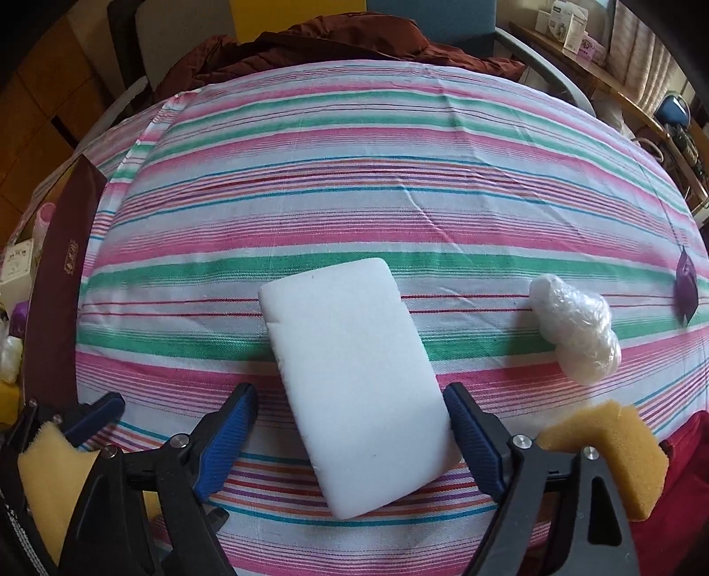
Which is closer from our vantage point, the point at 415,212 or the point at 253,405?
the point at 253,405

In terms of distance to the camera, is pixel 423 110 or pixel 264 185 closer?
pixel 264 185

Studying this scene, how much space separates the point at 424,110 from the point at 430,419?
23.0 cm

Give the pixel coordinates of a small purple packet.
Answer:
(685, 292)

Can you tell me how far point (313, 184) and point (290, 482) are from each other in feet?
0.539

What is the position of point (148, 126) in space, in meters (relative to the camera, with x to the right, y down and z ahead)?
(-0.254, -0.233, 0.215)

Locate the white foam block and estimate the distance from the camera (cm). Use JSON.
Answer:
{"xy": [354, 377], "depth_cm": 9.4}

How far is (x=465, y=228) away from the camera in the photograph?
14.1 centimetres

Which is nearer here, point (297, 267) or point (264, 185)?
point (297, 267)

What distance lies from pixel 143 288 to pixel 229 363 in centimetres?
8.5

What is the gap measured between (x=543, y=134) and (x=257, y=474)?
34.5 centimetres

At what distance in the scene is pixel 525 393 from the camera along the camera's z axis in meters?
0.109

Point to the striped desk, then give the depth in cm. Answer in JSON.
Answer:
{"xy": [354, 186], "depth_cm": 15.3}

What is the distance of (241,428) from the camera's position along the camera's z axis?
9.2cm

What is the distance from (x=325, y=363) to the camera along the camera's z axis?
94mm

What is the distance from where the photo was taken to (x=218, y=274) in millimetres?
138

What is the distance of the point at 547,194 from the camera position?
5.81 inches

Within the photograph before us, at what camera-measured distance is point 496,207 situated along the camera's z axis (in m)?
0.145

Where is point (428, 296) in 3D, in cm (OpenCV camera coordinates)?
(3.9, -0.6, 12.9)

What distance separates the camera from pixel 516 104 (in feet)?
0.615
